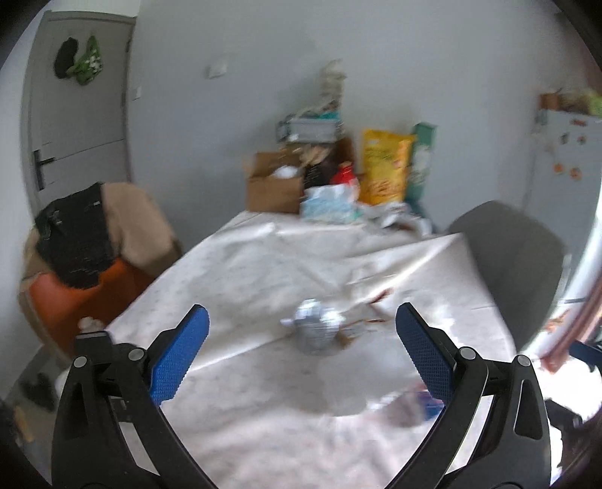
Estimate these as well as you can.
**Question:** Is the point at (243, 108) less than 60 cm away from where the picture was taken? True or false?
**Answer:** False.

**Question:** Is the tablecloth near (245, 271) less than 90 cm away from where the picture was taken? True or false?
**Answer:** True.

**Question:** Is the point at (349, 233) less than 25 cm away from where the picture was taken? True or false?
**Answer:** False.

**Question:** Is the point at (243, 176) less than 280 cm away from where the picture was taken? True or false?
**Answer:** True.

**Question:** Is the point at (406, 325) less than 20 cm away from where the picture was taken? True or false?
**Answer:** True.

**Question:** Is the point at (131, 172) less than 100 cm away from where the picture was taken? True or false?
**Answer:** False.

